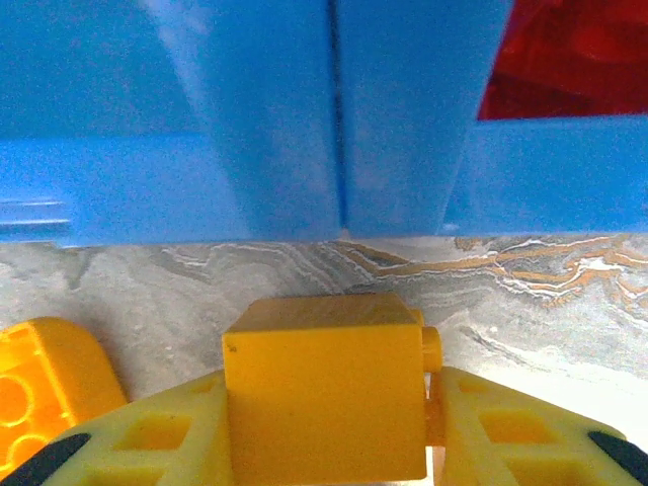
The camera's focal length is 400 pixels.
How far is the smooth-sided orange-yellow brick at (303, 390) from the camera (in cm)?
7.4
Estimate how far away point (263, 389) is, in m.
0.07
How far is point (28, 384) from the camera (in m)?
0.09
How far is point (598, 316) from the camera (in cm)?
10.6
